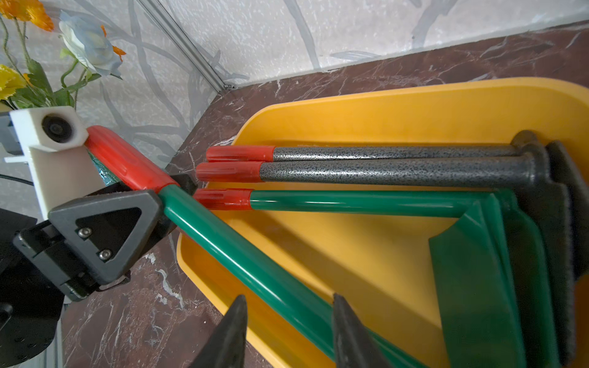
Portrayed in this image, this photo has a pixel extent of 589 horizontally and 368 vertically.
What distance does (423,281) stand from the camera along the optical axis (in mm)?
182

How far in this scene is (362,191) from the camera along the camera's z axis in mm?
196

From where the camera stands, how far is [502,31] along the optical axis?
27.9 centimetres

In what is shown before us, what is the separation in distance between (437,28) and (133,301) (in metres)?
0.673

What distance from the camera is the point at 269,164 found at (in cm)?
24.1

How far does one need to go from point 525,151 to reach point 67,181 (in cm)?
36.3

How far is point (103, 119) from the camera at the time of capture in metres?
0.531

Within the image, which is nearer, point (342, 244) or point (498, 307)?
point (498, 307)

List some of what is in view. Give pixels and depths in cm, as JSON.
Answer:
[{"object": "red grip", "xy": [136, 164], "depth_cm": 17.4}, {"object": "storage box", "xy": [382, 108], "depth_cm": 23.2}]

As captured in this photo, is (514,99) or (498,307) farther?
(514,99)

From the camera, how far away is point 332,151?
224 mm

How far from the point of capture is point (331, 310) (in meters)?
0.117

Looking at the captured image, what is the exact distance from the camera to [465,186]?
16.9 cm

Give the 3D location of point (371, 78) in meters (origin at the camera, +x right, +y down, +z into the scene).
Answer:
(0.140, -0.166, 0.345)

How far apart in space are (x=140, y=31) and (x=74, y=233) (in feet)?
2.048

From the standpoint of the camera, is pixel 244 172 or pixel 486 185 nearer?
pixel 486 185

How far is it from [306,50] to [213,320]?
1.659 ft

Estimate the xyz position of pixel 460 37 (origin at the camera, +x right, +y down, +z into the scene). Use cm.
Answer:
(26.1, -20.8, 31.3)
